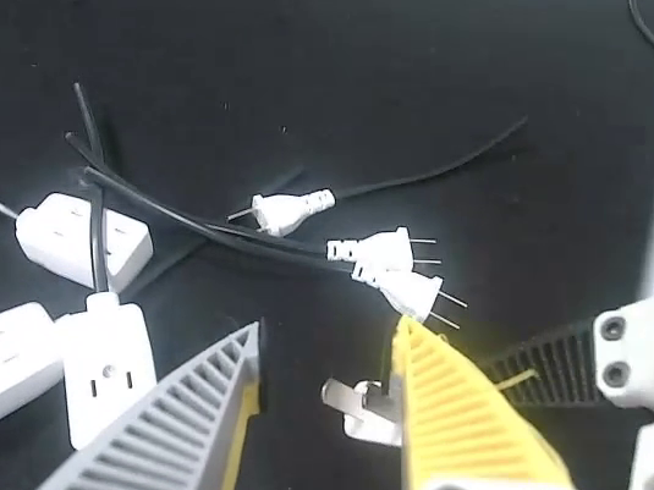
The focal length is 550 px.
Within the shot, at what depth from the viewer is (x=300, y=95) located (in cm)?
32.4

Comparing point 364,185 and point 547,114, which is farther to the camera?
point 547,114

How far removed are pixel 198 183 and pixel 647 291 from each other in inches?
8.88

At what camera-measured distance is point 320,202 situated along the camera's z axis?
0.888ft

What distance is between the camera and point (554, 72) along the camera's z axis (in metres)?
0.365

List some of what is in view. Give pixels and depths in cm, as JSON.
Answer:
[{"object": "outlet sockets", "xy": [106, 370], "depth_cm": 19.8}]

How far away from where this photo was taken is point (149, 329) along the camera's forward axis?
0.759 ft

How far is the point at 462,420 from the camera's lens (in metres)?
0.090

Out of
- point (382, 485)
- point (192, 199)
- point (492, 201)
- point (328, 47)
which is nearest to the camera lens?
point (382, 485)

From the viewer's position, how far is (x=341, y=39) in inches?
14.13

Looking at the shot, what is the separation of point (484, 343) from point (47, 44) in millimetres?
293

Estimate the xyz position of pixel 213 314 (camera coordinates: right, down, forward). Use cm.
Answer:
(-4.9, 3.0, 23.8)

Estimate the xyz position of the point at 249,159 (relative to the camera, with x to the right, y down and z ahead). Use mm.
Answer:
(-41, -45, 291)

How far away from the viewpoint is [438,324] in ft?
0.819

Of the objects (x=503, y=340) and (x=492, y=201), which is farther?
(x=492, y=201)

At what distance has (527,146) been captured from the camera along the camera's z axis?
322 millimetres

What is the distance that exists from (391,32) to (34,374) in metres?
0.294

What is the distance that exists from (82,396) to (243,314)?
71 mm
